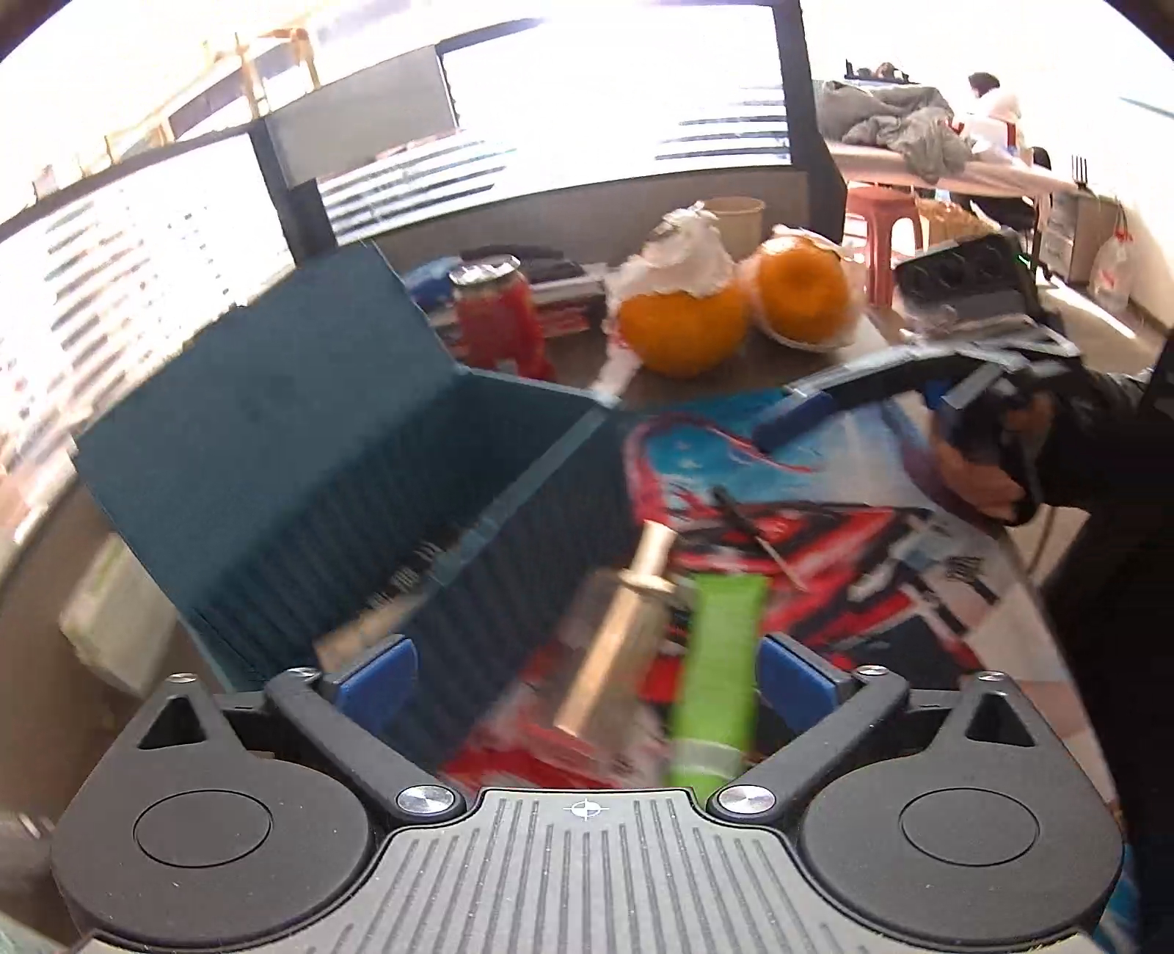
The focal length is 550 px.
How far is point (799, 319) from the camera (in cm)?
40.4
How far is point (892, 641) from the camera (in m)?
0.242
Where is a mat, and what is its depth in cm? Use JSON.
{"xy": [844, 530], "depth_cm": 29.8}
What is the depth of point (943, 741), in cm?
6.5
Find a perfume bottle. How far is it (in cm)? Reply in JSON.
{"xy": [625, 645], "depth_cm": 23.9}
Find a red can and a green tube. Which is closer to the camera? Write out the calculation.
Red can: at (504, 317), depth: about 40.8 cm
Green tube: at (717, 674), depth: about 23.2 cm
Compare the depths: 23.2 < 40.8
Closer: green tube
